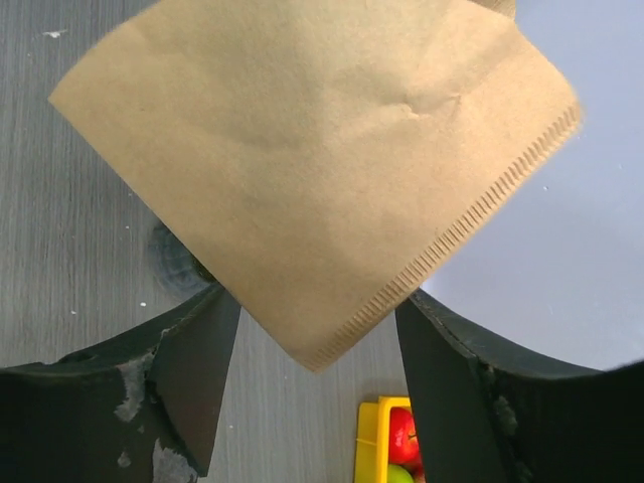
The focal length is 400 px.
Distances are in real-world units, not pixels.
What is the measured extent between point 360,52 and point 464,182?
4.6cm

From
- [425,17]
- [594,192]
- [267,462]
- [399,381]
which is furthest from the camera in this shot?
[399,381]

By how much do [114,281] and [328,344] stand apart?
0.34m

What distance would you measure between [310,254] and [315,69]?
0.165 feet

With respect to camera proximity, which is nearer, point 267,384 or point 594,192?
point 267,384

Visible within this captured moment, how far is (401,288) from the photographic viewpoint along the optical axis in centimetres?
11.5

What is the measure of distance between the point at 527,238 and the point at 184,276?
54.1 centimetres

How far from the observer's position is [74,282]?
0.36 meters

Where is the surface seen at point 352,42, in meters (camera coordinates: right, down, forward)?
(0.008, -0.052, 0.104)

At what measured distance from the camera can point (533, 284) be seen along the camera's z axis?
0.64 metres

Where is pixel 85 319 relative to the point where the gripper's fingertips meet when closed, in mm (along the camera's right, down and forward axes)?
(-218, 55, 212)

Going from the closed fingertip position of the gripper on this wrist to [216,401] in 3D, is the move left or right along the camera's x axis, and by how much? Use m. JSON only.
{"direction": "left", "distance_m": 0.031}

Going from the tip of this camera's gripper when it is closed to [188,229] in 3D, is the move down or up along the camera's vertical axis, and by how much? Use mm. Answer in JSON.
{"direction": "up", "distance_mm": 21}

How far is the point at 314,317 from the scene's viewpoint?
0.12m

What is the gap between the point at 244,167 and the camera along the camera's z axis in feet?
0.37

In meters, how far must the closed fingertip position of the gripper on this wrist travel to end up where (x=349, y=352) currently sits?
0.47

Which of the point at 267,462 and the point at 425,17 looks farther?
the point at 267,462

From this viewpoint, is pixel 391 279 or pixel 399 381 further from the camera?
pixel 399 381

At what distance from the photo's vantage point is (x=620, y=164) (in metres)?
0.57

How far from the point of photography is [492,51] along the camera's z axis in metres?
0.11

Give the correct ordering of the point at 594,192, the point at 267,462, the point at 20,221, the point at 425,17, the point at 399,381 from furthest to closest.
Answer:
1. the point at 399,381
2. the point at 594,192
3. the point at 267,462
4. the point at 20,221
5. the point at 425,17

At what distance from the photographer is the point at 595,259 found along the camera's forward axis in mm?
581

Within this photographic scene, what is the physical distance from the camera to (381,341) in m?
0.65

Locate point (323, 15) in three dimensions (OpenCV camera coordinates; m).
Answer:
(0.000, -0.059, 0.103)

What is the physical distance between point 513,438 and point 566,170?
2.209 feet

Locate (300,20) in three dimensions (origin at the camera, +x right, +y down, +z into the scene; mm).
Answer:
(-6, -58, 103)
